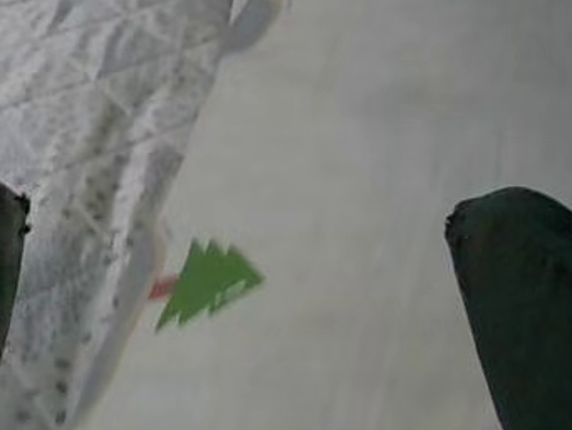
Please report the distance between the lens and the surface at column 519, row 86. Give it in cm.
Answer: 29 cm
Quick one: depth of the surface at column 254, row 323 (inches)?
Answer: 9 in
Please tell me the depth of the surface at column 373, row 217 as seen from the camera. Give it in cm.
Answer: 25 cm
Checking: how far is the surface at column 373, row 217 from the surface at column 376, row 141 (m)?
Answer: 0.04 m
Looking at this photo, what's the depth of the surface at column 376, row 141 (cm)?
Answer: 28 cm
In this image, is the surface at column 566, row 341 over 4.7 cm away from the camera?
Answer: yes
